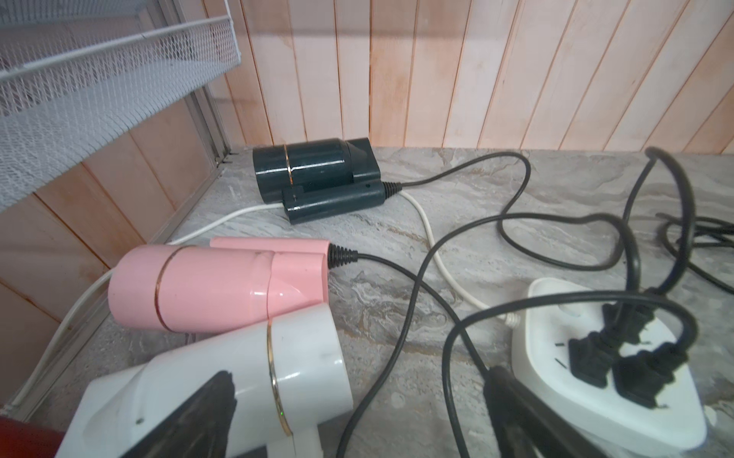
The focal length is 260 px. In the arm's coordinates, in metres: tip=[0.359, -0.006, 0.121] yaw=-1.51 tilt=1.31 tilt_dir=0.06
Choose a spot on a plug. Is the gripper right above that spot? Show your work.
Plug: at (643, 371)
Going straight down, the gripper lands at: (364, 448)
Gap right in the picture ~ 0.165 m
Gap up in the picture ~ 0.024 m
Picture right, in the arm's axes = (cos(yaw), sin(yaw)) = (cos(-1.51), sin(-1.51)) = (0.061, -0.998)
Picture up, in the arm's axes = (-sin(yaw), cos(yaw)) = (0.998, 0.061)
Move = gap right * picture right + gap up * picture up = 0.165 * (0.061, -0.998) + 0.024 * (0.998, 0.061) = (0.034, -0.163) m
Goal = tip + move = (0.359, -0.006) + (0.034, -0.163) = (0.393, -0.169) m
Distance to move = sqrt(0.034**2 + (-0.163)**2) = 0.167 m
Lined up (within 0.02 m)? 0.167 >= 0.02, so no
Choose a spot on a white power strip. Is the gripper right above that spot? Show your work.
White power strip: at (544, 368)
Going straight down, the gripper lands at: (364, 448)
Gap right in the picture ~ 0.120 m
Gap up in the picture ~ 0.034 m
Picture right, in the arm's axes = (cos(yaw), sin(yaw)) = (cos(-1.51), sin(-1.51)) = (0.061, -0.998)
Picture up, in the arm's axes = (-sin(yaw), cos(yaw)) = (0.998, 0.061)
Move = gap right * picture right + gap up * picture up = 0.120 * (0.061, -0.998) + 0.034 * (0.998, 0.061) = (0.041, -0.118) m
Goal = tip + move = (0.359, -0.006) + (0.041, -0.118) = (0.400, -0.124) m
Distance to move = sqrt(0.041**2 + (-0.118)**2) = 0.125 m
Lined up (within 0.02 m)? 0.125 >= 0.02, so no
